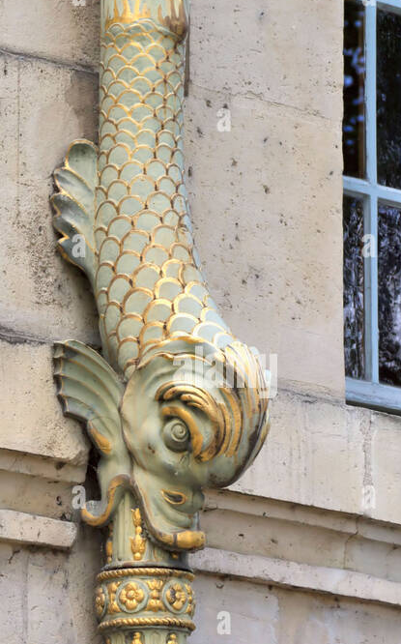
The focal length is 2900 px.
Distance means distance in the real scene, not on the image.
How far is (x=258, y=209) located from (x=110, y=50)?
21.1 inches

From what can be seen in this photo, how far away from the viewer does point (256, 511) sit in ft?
20.7

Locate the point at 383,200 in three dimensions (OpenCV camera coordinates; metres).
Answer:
(0.44, -0.29, 7.06)

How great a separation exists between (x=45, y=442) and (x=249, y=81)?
1110 millimetres

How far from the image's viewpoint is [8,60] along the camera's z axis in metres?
6.20

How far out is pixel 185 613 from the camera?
5976mm

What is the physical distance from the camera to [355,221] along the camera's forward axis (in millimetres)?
6997

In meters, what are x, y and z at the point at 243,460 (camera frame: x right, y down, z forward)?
(0.09, 0.29, 5.99)

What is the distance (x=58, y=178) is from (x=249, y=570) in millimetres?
943

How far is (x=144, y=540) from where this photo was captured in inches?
236

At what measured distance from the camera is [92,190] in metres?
6.22

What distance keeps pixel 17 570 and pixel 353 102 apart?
171cm

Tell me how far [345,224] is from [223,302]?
64 cm

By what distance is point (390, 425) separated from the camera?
6555 millimetres

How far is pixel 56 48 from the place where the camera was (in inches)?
248

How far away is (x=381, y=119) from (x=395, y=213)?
236 mm

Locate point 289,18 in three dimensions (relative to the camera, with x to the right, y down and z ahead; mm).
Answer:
(205, -699, 6721)

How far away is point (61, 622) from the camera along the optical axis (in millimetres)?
5985
